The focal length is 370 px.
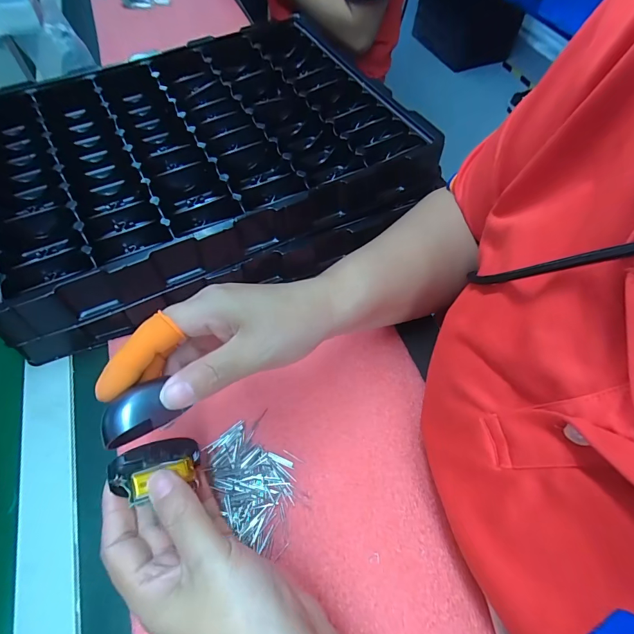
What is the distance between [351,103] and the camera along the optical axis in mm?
480

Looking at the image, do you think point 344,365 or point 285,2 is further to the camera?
point 285,2

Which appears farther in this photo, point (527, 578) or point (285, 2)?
point (285, 2)

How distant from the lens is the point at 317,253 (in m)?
0.393

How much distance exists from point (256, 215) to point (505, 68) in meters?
2.482

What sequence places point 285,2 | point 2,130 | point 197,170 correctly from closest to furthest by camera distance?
point 197,170 < point 2,130 < point 285,2

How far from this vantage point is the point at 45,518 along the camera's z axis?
27.0 cm

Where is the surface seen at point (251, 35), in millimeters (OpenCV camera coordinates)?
(-91, -386, 522)

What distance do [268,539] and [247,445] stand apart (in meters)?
0.069

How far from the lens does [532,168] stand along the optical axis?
21.1 cm

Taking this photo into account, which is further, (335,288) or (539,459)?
(335,288)

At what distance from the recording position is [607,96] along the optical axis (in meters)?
0.176

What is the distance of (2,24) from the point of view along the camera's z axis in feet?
1.323

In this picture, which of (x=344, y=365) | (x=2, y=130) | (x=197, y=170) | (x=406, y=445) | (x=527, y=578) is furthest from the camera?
(x=2, y=130)

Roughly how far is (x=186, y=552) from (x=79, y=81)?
53.5cm

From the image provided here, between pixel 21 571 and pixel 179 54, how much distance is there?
1.863 ft

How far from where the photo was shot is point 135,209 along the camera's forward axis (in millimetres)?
350

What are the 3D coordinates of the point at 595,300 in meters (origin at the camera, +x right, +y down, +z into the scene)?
(0.122, -0.007, 0.171)

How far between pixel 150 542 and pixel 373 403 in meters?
0.194

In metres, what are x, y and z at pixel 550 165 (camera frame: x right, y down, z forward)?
(0.120, -0.078, 0.203)

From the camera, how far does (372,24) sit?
78.1 cm

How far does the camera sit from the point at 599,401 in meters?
0.178

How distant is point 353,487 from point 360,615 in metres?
0.078
